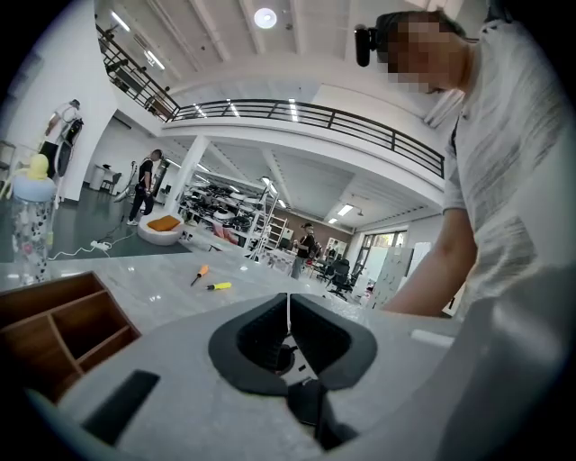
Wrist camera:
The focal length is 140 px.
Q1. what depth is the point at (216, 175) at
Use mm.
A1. Approximately 2376 millimetres.

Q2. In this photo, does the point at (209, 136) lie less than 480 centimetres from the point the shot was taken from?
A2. yes

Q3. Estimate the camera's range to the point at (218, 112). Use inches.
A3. 102.6 inches from the camera.

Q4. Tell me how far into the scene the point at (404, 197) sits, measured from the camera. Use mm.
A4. It's roughly 2540 millimetres from the lens.

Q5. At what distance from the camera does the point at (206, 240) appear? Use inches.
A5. It's 90.6 inches away.

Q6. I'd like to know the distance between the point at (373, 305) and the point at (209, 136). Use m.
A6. Straight line: 5.308 metres.

